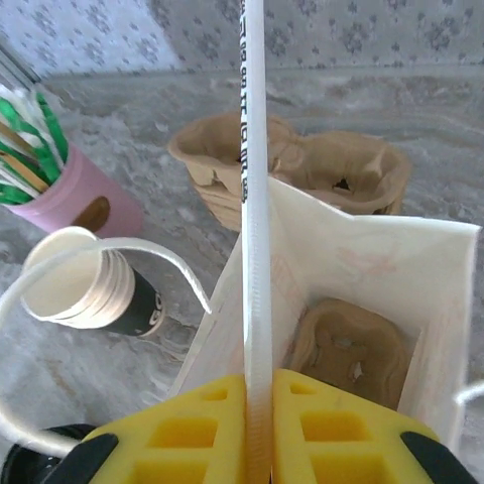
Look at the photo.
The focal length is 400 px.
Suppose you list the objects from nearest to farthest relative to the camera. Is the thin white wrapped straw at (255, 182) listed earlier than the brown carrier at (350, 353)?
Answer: Yes.
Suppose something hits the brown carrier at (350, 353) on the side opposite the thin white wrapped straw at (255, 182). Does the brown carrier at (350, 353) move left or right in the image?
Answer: Left.
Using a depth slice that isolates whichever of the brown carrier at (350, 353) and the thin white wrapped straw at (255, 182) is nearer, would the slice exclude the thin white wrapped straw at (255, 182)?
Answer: No.
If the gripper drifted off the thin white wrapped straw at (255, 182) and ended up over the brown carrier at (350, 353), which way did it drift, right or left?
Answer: Right.
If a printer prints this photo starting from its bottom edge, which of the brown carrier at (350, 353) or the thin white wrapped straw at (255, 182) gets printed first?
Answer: The brown carrier.
